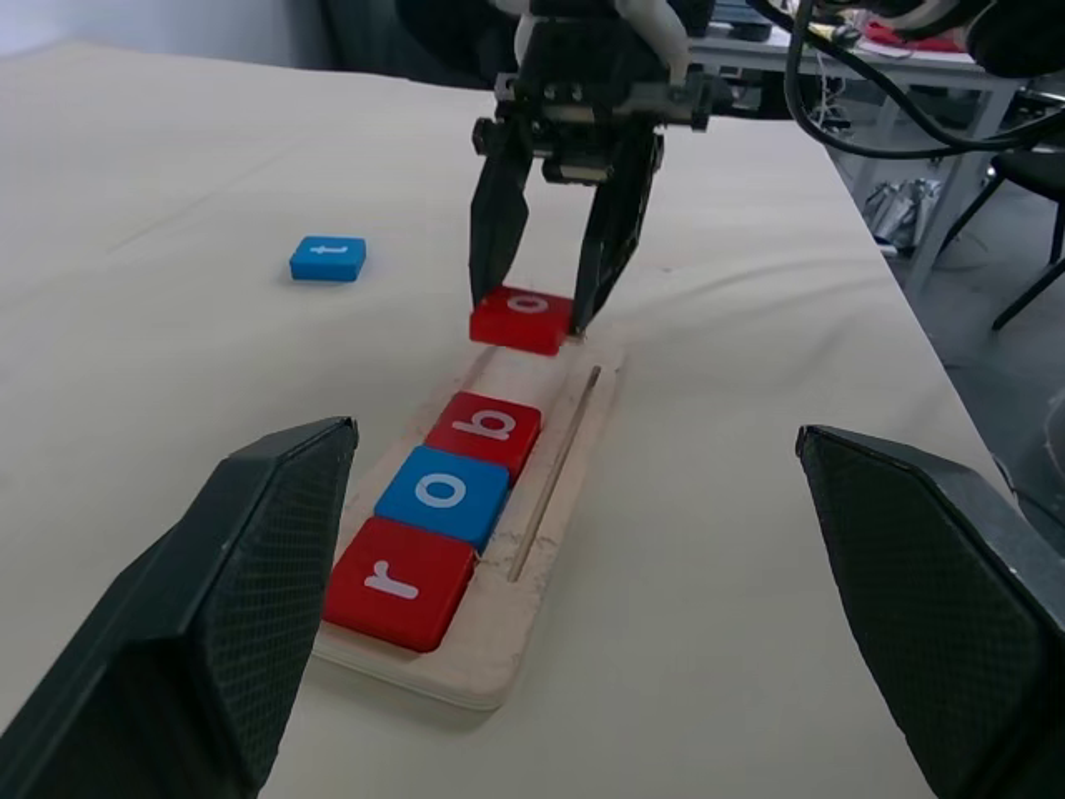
the blue block at pixel (x=450, y=495) z distance from camera (cm):
18.0
grip width for the blue block at pixel (x=450, y=495) (cm):
3.1
